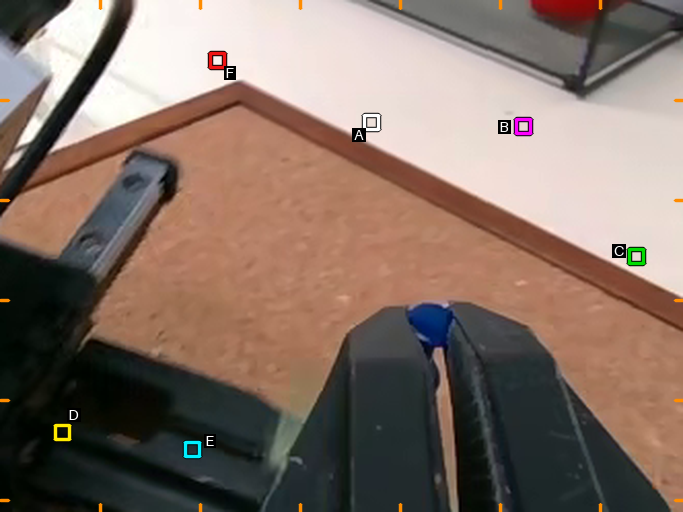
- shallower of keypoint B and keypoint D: Keypoint D.
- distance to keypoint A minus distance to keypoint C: 3.0 inches.
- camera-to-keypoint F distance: 19.0 inches.
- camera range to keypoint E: 6.1 inches.
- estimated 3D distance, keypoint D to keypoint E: 1.0 inches.
